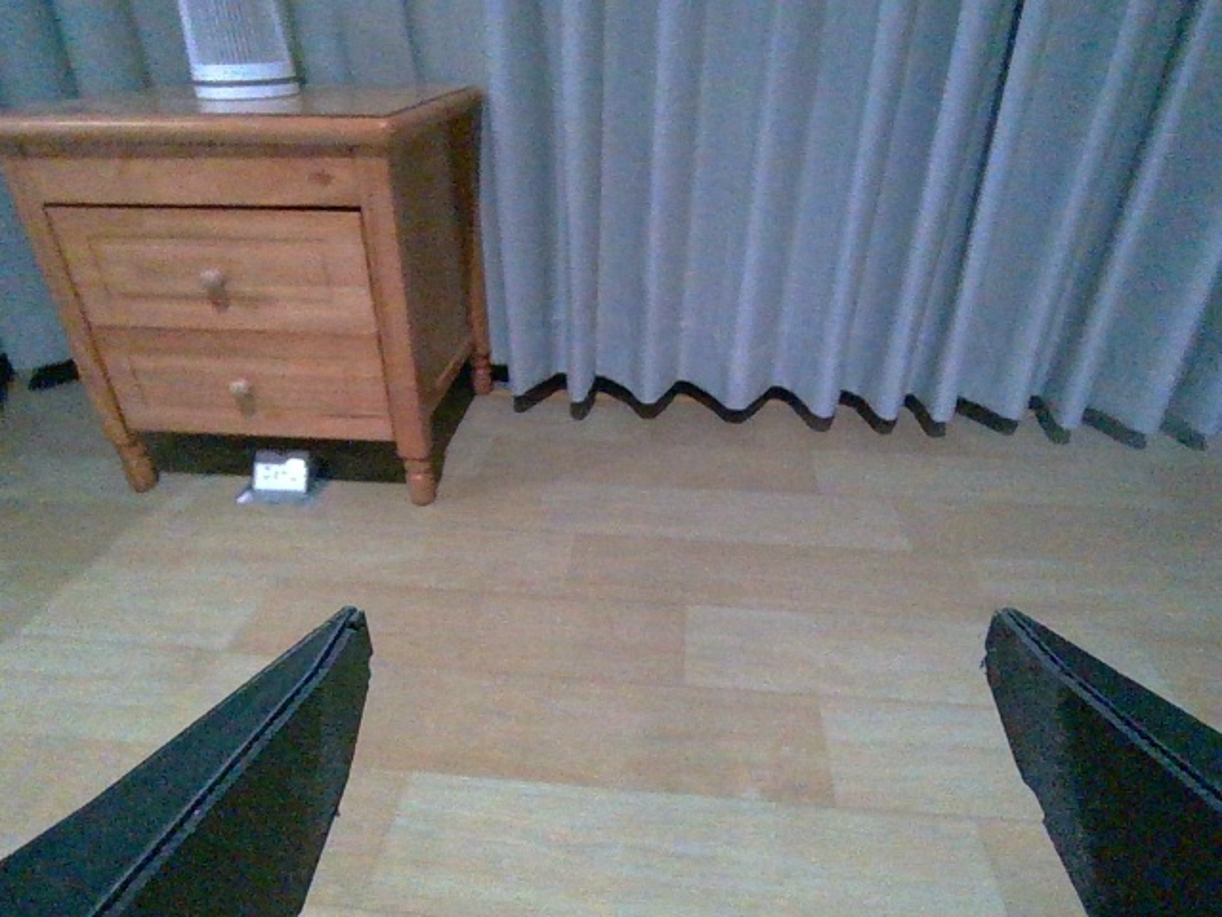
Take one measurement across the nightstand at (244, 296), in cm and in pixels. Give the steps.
Real span ≈ 54.2 cm
Endpoints: (56, 299), (481, 294)
Span in the image = √((481 - 56)² + (299 - 294)²) = 425 px
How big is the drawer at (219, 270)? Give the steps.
Real span ≈ 35.4 cm
Endpoints: (70, 267), (368, 273)
Span in the image = √((368 - 70)² + (273 - 267)²) = 298 px
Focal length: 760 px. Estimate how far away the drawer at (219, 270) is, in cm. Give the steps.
Distance = focal length × real span / span in the image = 760 × 35.4 / 298 = 90.3 cm
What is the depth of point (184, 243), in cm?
85.0
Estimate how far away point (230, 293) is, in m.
0.873
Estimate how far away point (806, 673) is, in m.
0.821
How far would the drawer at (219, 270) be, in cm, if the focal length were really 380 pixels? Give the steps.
Distance = focal length × real span / span in the image = 380 × 35.4 / 298 = 45.1 cm
